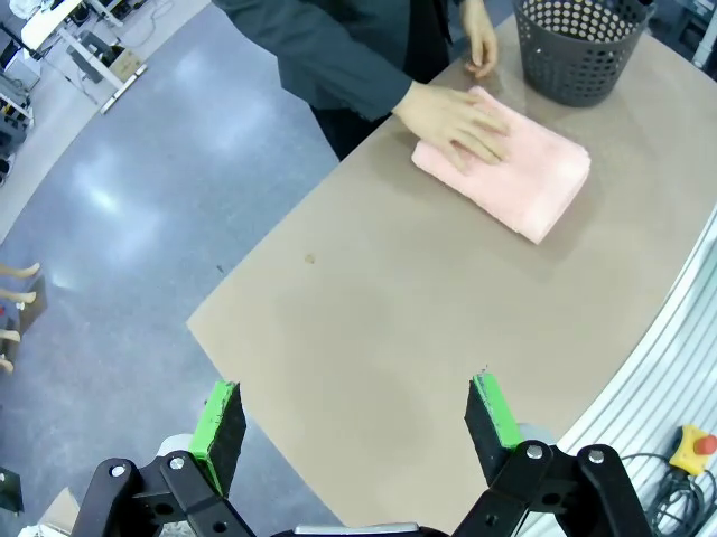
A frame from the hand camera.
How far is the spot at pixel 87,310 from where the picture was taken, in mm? Depth: 1940 mm.
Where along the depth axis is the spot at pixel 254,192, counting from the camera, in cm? I'd say 186.4 cm.
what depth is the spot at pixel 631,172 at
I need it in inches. Estimated at 23.6 in.
